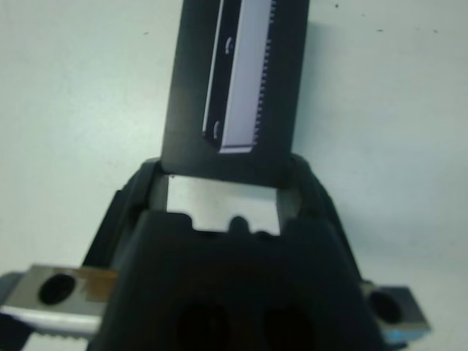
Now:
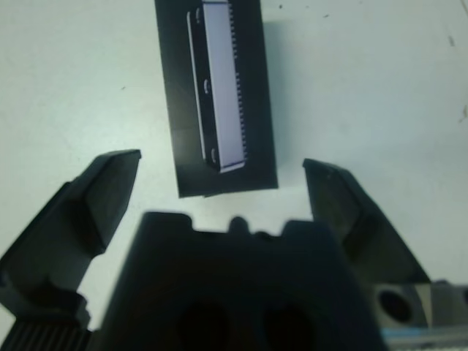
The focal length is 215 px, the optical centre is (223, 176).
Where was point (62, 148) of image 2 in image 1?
[49, 57]
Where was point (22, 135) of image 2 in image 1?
[13, 31]
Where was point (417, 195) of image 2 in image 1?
[421, 242]
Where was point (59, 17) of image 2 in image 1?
out of view
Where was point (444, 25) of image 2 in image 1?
out of view
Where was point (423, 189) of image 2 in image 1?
[429, 238]
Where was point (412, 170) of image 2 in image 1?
[424, 213]
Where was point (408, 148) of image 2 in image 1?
[428, 187]
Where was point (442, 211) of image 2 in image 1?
[441, 268]
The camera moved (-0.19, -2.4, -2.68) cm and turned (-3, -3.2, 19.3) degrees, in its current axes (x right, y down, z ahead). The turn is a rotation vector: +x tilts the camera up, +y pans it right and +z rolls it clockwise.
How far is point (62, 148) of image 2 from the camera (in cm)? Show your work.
Match in image 1: (49, 57)
Lens distortion: small
Without the rotation = (49, 57) rotated by (3, 3.2, -19.3) degrees = (34, 110)
Shift in y = 110 − 148 = -38 px
Pixels from centre = 110 − 176 = -66 px
Depth = (focal length × move down − pixels from centre × move ahead) ÷ shift = (215 × (-2.4) − (-66) × (-2.68)) ÷ (-38) = (-516 − 176.88) ÷ (-38) = -692.88 ÷ (-38) = 18.2 cm
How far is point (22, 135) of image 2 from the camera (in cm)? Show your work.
Match in image 1: (13, 31)
Lens distortion: too large to triangulate
Depth ≈ 18.1 cm
